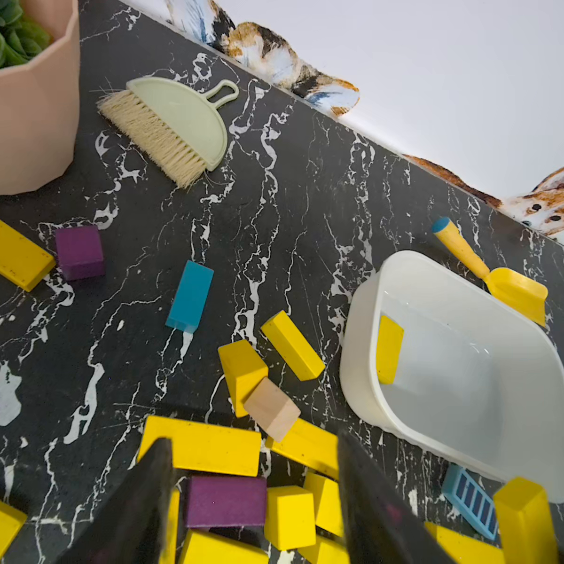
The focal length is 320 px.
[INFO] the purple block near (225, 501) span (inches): 2.3
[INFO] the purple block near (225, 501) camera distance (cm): 22.7
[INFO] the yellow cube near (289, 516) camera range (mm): 225
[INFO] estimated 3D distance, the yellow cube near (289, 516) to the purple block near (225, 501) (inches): 1.8
